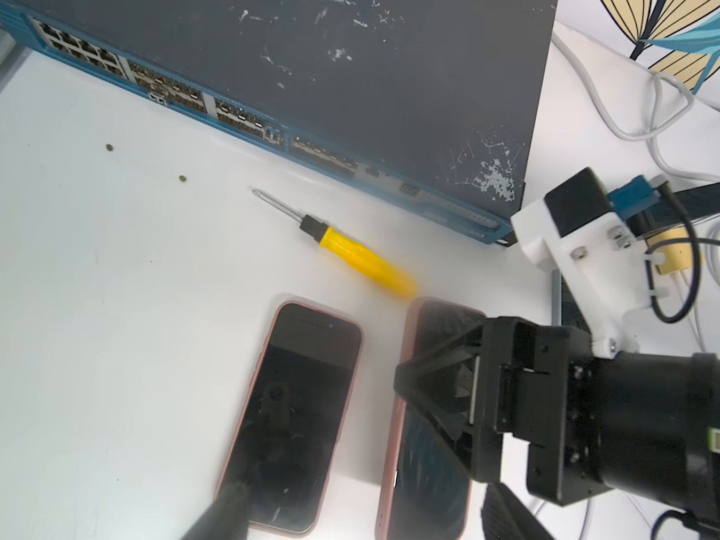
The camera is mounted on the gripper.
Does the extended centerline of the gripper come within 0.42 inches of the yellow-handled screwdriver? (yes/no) no
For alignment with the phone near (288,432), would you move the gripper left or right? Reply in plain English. Hmm, left.
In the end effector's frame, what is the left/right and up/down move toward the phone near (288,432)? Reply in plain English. The gripper should go 2.1 inches left and 4.5 inches down.
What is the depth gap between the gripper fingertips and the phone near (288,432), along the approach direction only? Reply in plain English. Estimated 5.0 inches.
